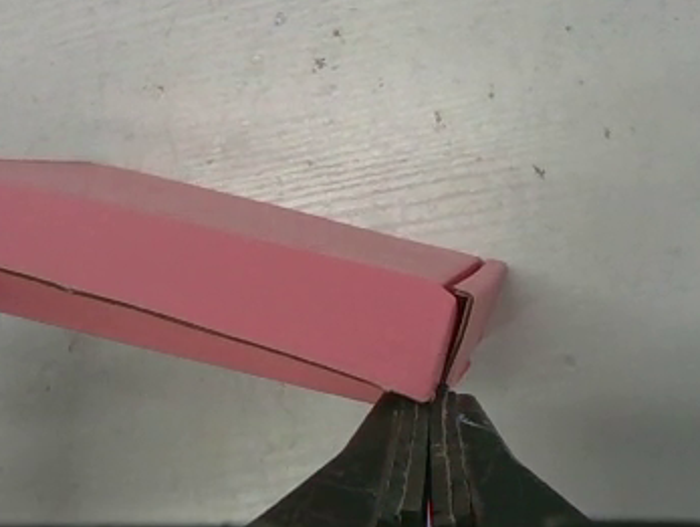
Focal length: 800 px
Work out how far the spot at (x=339, y=469) is from the camera's viewpoint.
=> 10.0 centimeters
how much further is the spot at (x=616, y=47) than the spot at (x=206, y=237) from the cam
=> 5.5 centimeters
What depth would a depth sensor at the camera report for the spot at (x=341, y=192)?
=> 22.9 centimeters
What distance is the spot at (x=222, y=497) from the camera at?
=> 23.6 centimeters
how far away is the spot at (x=616, y=47) from the spot at (x=634, y=352)
=> 8.3 centimeters
Distance from camera to the spot at (x=634, y=352): does it exceed 30 centimeters?
=> No
Guess how far the spot at (x=624, y=404) is from the lens.
=> 20.9 centimeters
